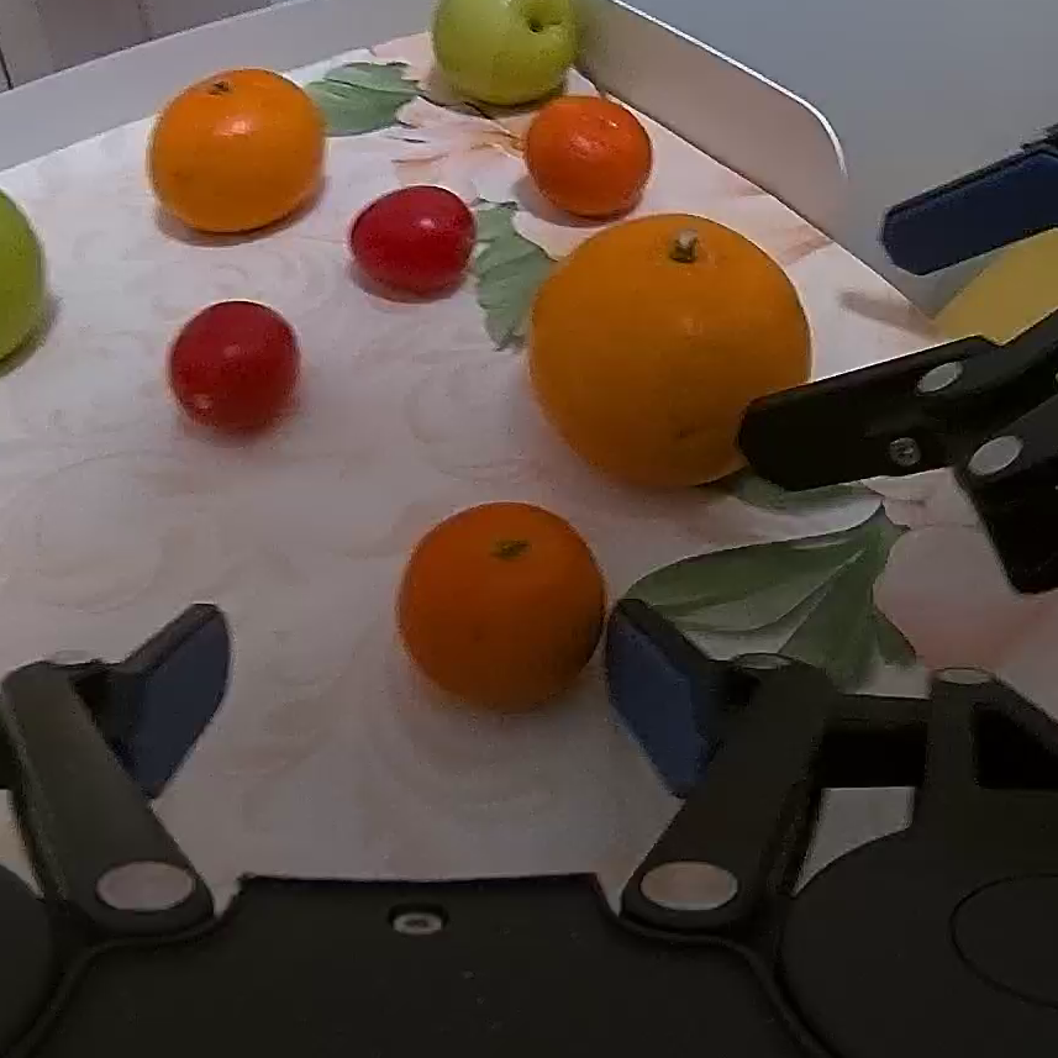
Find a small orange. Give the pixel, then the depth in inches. 501,608, 5.7 inches
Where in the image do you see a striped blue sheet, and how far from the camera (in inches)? Not in this picture.
